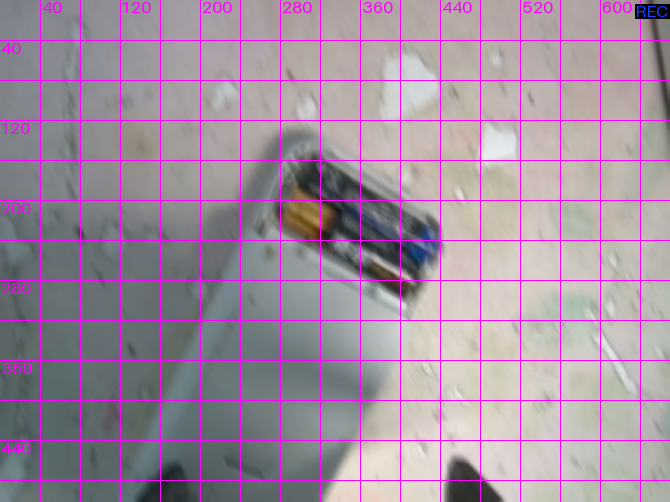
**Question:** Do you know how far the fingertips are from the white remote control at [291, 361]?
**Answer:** About 28 mm.

